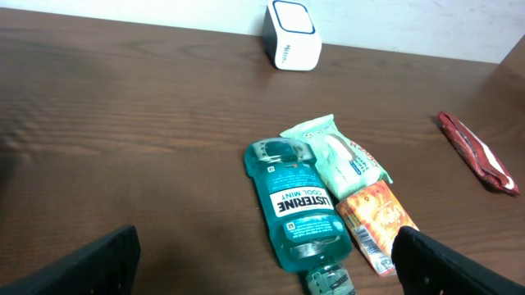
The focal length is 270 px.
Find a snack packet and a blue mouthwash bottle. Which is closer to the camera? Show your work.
Snack packet: pixel (374, 215), depth ≈ 23.7 cm
Blue mouthwash bottle: pixel (308, 233), depth ≈ 21.1 cm
Comparison: 21.1 < 23.7
Answer: blue mouthwash bottle
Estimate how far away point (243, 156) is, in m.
0.31
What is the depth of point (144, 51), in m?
0.43
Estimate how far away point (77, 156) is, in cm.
26.2
